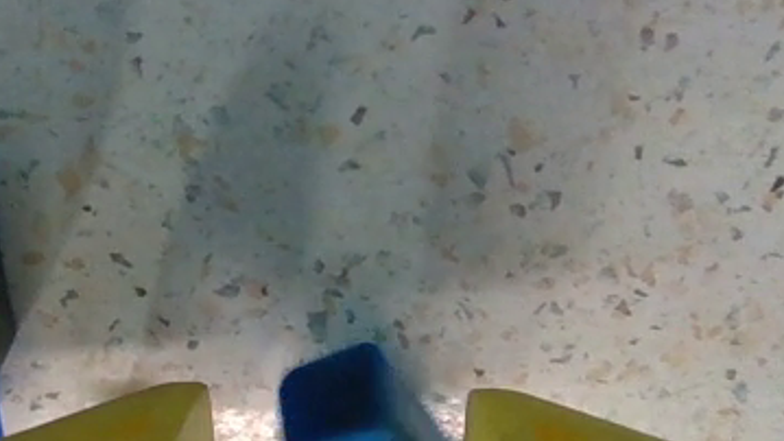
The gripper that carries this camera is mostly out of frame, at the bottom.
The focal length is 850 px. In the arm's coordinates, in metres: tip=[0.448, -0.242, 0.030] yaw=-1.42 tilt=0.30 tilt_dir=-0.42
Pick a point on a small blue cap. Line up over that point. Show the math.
Small blue cap: at (365, 439)
Going straight down, the gripper lands at: (330, 409)
Offset right in the picture ≈ 0.004 m
Offset up in the picture ≈ -0.002 m
Picture right, in the arm's axes = (cos(yaw), sin(yaw)) = (cos(-1.42), sin(-1.42)) = (0.150, -0.989)
Picture up, in the arm's axes = (-sin(yaw), cos(yaw)) = (0.989, 0.150)
Move = offset right * picture right + offset up * picture up = 0.004 * (0.150, -0.989) + (-0.002) * (0.989, 0.150) = (-0.001, -0.004) m
Target = tip + move = (0.448, -0.242) + (-0.001, -0.004) = (0.447, -0.246) m
Length of the move = sqrt((-0.001)^2 + (-0.004)^2) = 0.004 m
Lined up before the move (within 0.02 m)? 0.004 < 0.02, so yes
